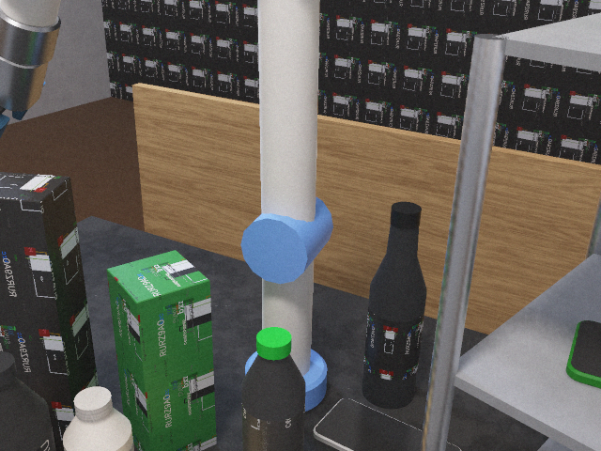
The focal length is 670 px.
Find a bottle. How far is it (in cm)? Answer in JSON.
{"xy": [273, 396], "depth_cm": 57.1}
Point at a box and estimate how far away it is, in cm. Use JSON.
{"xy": [164, 351], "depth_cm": 60.5}
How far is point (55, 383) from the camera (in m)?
0.61
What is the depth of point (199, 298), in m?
0.61
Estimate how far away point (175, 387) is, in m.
0.63
